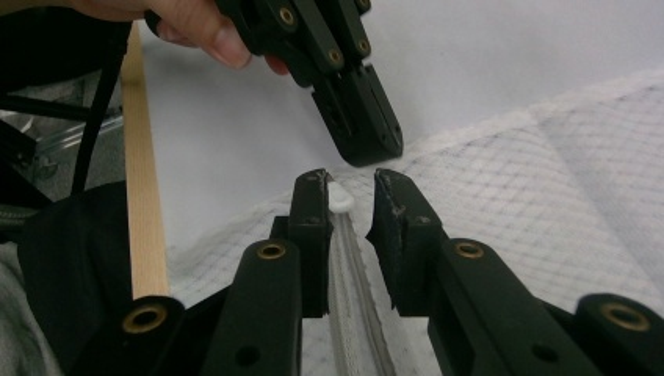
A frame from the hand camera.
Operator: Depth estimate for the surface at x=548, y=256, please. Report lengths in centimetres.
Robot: It's 13.7 cm away.
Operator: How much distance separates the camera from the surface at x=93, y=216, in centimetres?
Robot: The camera is 23.1 cm from the surface at x=93, y=216.
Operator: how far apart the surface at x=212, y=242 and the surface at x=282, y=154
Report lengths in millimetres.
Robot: Best guess: 59 mm.
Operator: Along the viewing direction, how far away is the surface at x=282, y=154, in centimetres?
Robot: I'd estimate 18.9 cm.
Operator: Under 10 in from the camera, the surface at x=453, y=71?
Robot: yes
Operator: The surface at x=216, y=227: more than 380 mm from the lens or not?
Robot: no
